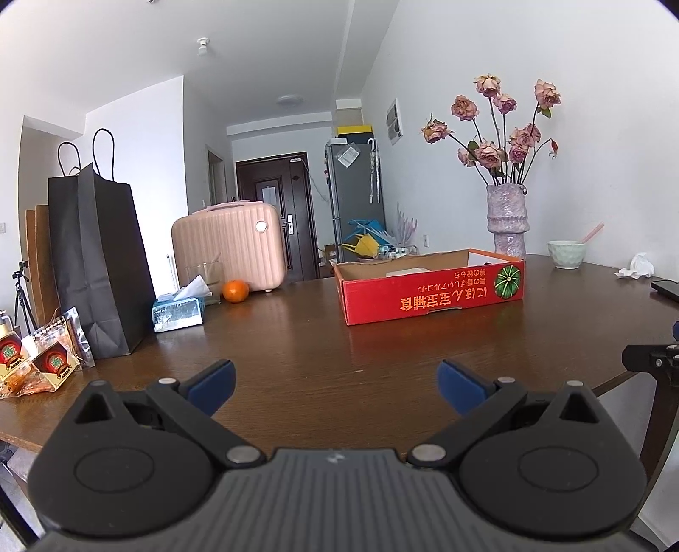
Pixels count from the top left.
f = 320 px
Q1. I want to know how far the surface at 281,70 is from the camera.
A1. About 2.85 metres.

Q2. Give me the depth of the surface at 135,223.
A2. About 0.60 metres.

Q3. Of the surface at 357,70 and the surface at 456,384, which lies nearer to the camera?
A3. The surface at 456,384.

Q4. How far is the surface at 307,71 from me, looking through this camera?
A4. About 2.97 metres.

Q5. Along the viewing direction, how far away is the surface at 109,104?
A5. About 2.41 metres.

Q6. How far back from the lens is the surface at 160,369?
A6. About 0.38 metres.

